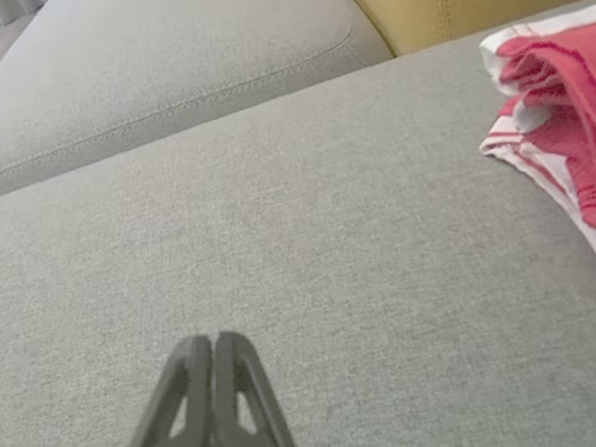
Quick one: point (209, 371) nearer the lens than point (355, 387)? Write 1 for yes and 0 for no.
1
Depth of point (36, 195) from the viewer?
446 mm.
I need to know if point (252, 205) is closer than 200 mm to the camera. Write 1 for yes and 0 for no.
0
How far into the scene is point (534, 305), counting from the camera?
231 mm.
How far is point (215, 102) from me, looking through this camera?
644 mm.
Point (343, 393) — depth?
218 mm.
